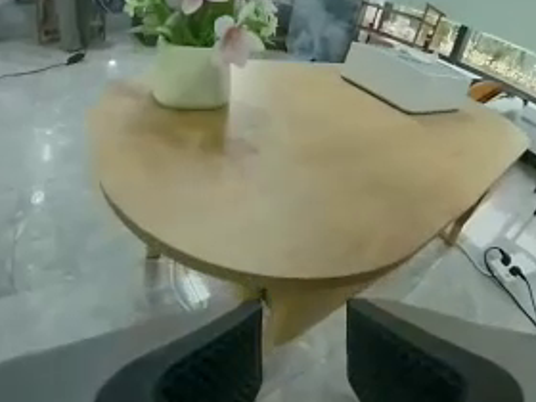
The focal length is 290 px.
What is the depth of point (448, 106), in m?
0.615
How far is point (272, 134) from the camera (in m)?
0.345
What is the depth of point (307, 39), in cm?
273.4
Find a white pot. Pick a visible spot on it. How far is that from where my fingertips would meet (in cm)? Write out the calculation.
Where the fingertips would meet: at (318, 294), depth ~ 11.0 cm
White pot: at (186, 79), depth ~ 32.0 cm
Ahead = object depth - fingertip depth = 32.0 - 11.0 = 21.0 cm
Right of the fingertips ~ -14.0 cm
Down from the fingertips ~ -15.0 cm
Distance = sqrt(ahead**2 + right**2 + down**2) = sqrt(21.0**2 + (-14.0)**2 + (-15.0)**2) = 29.4 cm
